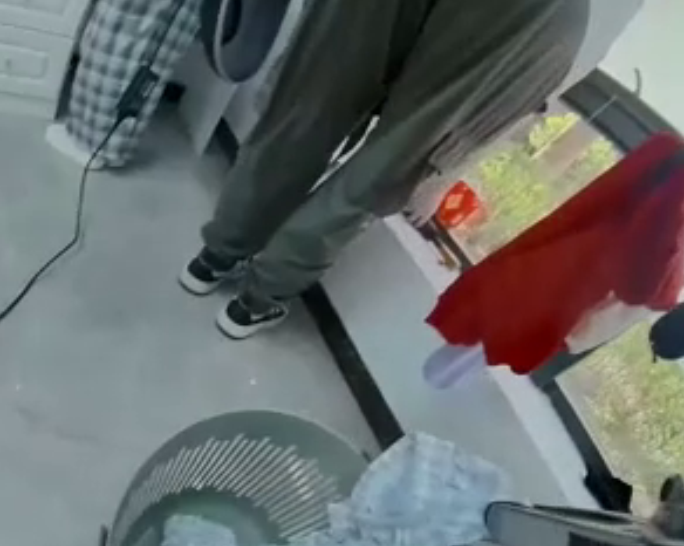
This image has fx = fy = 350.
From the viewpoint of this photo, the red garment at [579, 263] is 358 millimetres away.
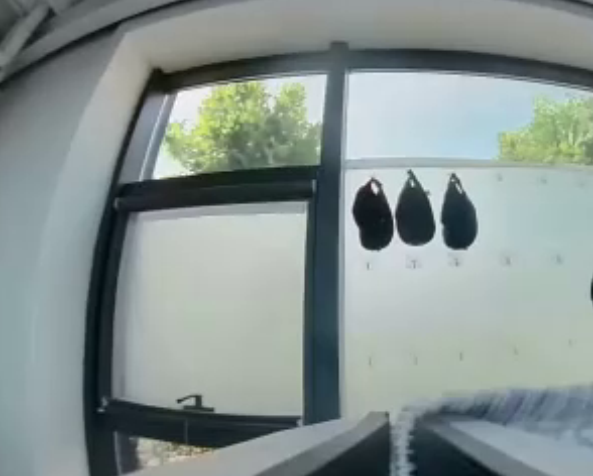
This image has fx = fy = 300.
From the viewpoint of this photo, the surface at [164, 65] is 1478 millimetres away.
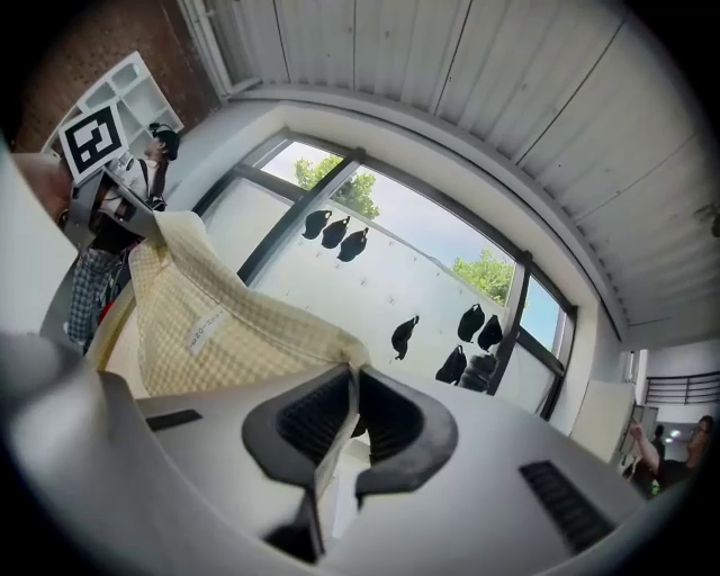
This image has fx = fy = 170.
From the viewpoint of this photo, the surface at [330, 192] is 1195 millimetres away.
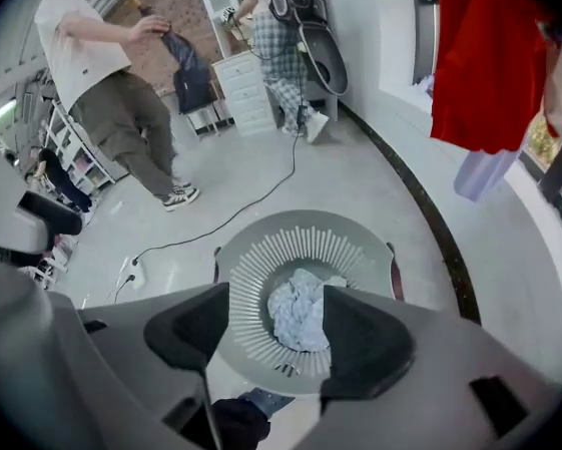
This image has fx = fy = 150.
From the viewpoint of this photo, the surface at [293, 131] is 1156 millimetres away.
